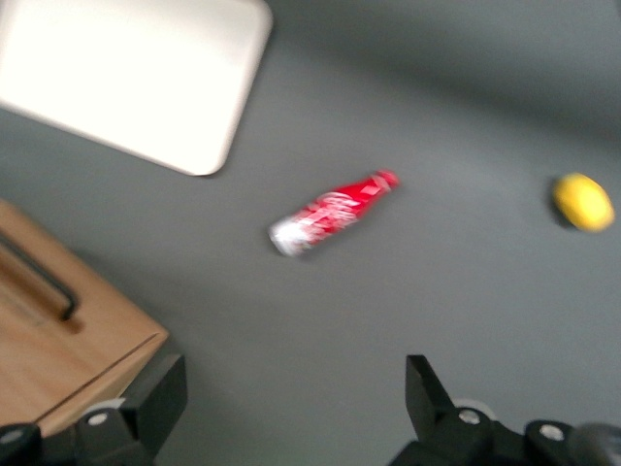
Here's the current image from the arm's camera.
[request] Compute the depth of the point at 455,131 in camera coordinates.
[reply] 54.1 centimetres.
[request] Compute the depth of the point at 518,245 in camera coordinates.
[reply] 55.7 centimetres.
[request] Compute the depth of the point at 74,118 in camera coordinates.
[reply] 55.8 centimetres.
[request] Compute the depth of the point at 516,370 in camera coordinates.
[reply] 57.9 centimetres.
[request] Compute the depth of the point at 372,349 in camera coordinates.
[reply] 58.3 centimetres.
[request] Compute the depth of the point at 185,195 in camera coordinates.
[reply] 56.7 centimetres.
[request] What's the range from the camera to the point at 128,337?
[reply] About 51.2 centimetres from the camera.
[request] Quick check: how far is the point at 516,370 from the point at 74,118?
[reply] Roughly 78.0 centimetres.
